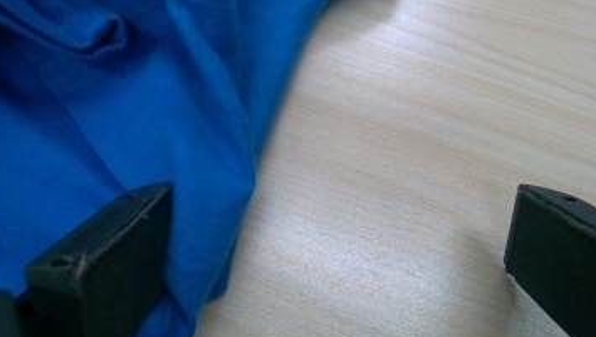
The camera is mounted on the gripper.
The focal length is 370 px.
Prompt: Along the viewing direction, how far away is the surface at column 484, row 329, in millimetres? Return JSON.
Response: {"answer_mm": 92}

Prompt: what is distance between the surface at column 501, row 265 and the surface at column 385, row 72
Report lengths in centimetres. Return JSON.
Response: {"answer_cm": 7.5}

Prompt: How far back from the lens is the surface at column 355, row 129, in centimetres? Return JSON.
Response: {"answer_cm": 12.1}

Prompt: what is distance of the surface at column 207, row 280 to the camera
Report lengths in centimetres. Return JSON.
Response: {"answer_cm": 7.8}

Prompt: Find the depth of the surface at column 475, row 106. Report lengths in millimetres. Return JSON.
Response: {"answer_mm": 127}

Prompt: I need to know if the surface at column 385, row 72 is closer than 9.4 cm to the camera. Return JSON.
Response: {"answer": false}

